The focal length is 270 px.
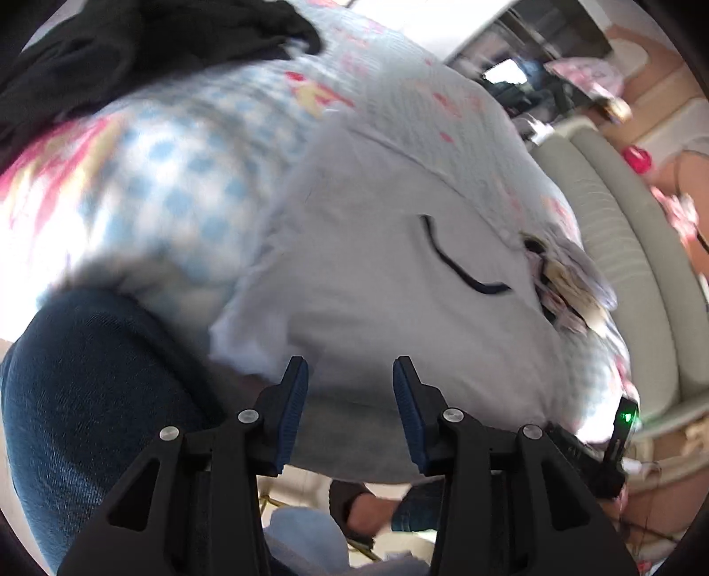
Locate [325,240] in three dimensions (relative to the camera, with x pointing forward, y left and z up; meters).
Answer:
(0.177, 0.015, 0.035)

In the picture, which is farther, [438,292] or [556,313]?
[556,313]

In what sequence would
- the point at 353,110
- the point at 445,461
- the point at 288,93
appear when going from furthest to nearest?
the point at 353,110 → the point at 288,93 → the point at 445,461

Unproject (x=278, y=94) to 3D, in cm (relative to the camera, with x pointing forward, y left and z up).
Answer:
(23.8, 7.7, 22.4)

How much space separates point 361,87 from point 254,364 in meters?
0.474

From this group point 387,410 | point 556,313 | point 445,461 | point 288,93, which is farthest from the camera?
point 556,313

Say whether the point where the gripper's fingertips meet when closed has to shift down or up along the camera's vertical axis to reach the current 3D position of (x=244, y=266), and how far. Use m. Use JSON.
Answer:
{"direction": "up", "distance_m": 0.051}

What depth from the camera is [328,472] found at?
0.179m

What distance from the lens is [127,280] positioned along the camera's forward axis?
0.112 m

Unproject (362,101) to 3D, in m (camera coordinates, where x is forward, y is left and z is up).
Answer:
(0.346, -0.022, 0.300)

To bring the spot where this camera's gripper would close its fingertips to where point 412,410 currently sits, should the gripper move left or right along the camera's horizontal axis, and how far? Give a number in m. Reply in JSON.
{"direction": "right", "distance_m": 0.022}

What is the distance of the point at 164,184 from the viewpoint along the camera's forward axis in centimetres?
12.0

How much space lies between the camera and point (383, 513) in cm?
41.7

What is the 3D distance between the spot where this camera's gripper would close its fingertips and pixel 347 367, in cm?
2.5

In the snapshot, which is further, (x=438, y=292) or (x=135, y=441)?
(x=438, y=292)

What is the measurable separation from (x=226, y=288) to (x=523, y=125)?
68.96 inches

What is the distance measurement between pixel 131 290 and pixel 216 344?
6.2 centimetres

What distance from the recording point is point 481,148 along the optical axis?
24.19 inches

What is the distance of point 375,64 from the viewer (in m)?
0.498

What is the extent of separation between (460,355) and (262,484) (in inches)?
21.79

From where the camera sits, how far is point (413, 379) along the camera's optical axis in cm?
10.0

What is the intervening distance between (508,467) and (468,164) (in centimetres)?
56.0

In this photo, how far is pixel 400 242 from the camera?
0.730 ft

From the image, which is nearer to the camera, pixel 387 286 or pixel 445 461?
pixel 445 461

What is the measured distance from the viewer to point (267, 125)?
0.649ft

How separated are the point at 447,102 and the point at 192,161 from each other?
851 millimetres

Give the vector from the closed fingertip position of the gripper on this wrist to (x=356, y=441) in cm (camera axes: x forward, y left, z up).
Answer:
(3.4, -0.6, -6.5)
